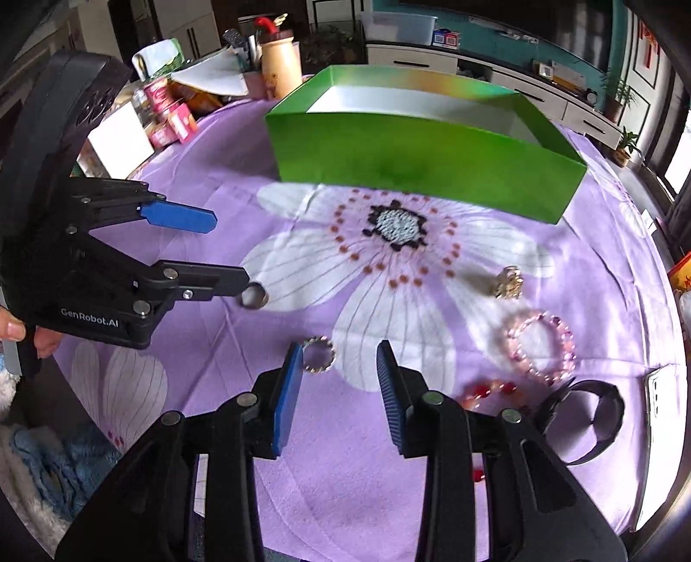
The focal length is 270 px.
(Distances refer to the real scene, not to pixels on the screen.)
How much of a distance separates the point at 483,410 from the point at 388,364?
7.7 cm

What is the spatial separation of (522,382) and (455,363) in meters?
0.048

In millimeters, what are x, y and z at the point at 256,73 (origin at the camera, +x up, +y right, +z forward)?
(387, -157, 364)

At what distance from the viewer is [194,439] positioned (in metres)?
0.064

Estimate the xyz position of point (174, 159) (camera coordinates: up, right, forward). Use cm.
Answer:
(18.3, -25.1, 31.1)

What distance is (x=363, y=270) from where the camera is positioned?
0.180m

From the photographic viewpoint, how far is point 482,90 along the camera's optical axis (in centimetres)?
25.5

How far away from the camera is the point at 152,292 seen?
9.4 centimetres

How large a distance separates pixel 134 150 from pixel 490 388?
1.860 feet

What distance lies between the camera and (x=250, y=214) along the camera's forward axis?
8.60 inches

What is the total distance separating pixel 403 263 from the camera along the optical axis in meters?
0.181

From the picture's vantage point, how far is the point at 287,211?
216 millimetres

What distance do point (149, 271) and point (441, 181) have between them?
21.2cm

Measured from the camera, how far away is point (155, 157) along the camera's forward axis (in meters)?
0.334

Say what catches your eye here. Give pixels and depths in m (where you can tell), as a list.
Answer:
- gold brooch (509, 282): 0.149 m
- jewelled ring (319, 354)
- red bead bracelet (493, 386)
- black bangle (592, 414)
- pink bead bracelet (543, 346)

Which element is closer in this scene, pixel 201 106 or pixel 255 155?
pixel 255 155

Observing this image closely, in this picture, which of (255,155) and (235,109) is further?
(235,109)

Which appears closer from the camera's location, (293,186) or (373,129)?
(373,129)
